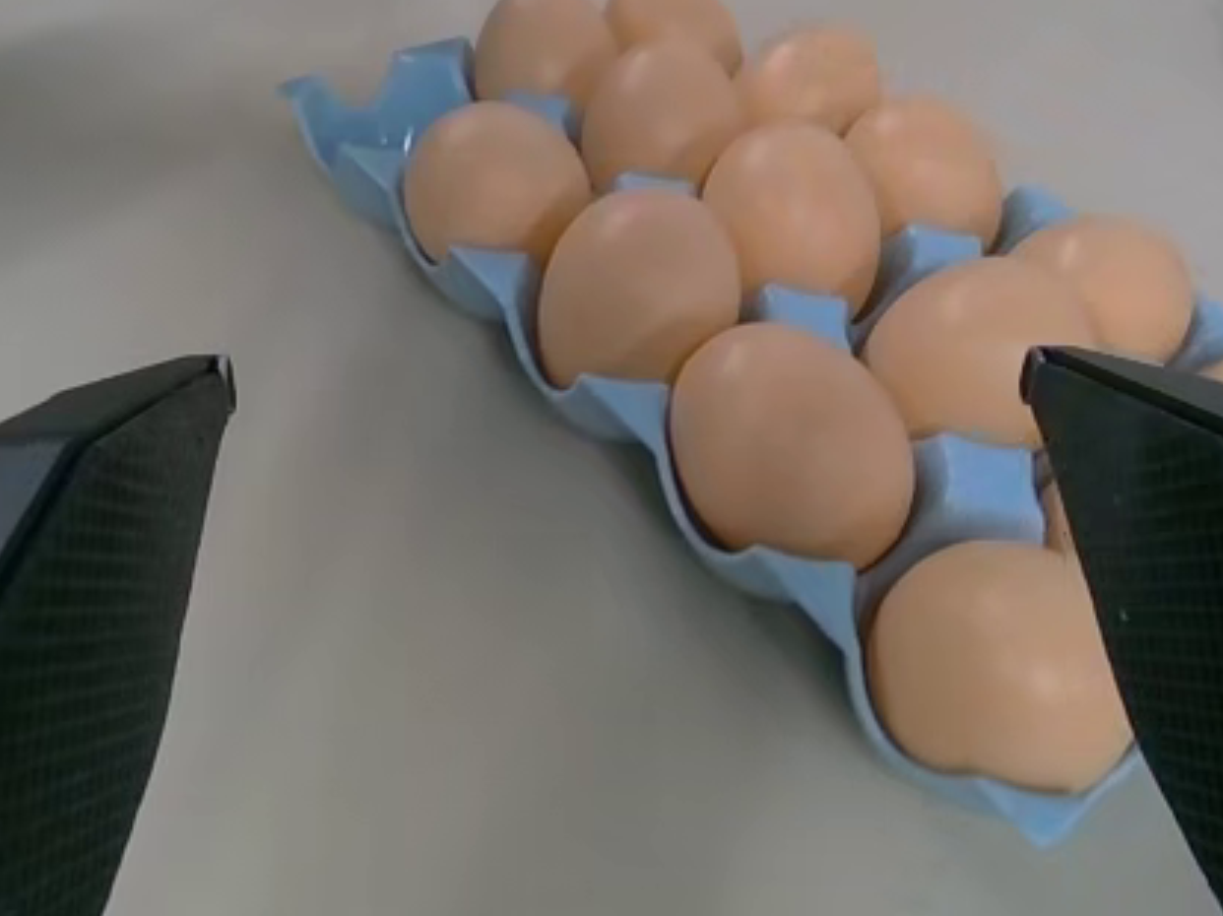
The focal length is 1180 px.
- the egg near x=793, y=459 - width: 4.6 cm.
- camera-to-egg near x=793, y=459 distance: 21.2 cm.
